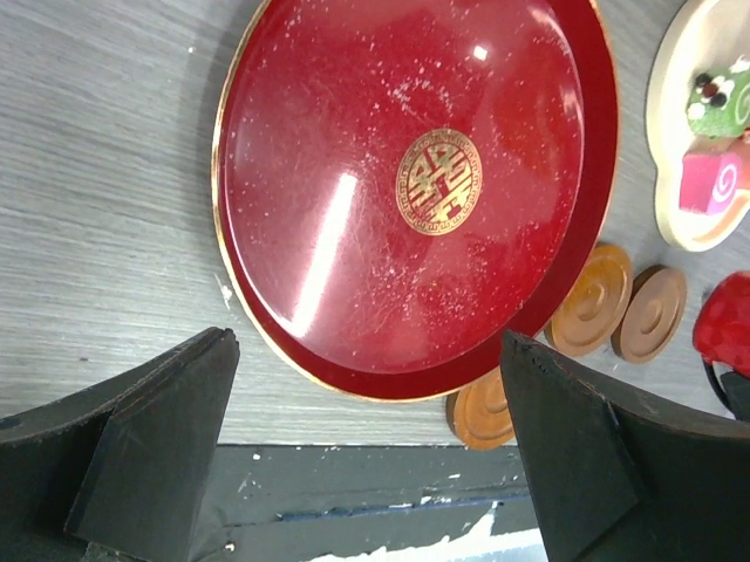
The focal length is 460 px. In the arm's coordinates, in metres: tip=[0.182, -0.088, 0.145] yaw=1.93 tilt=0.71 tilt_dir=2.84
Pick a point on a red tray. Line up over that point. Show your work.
Red tray: at (413, 187)
Spot straight below the gripper: (256, 245)
Gap right in the picture ≈ 0.104 m
Gap up in the picture ≈ 0.027 m
Picture right, in the arm's axes = (cos(yaw), sin(yaw)) = (cos(1.93), sin(1.93)) = (-0.352, 0.936)
Picture up, in the arm's axes = (-sin(yaw), cos(yaw)) = (-0.936, -0.352)
Move = gap right · picture right + gap up · picture up = 0.104 · (-0.352, 0.936) + 0.027 · (-0.936, -0.352) = (-0.062, 0.088) m
Goal = tip + move = (0.182, -0.088) + (-0.062, 0.088) = (0.120, 0.000) m
Distance to move = √((-0.062)² + 0.088²) = 0.108 m
Lined up to begin with (within 0.02 m)? 0.108 ≥ 0.02, so no
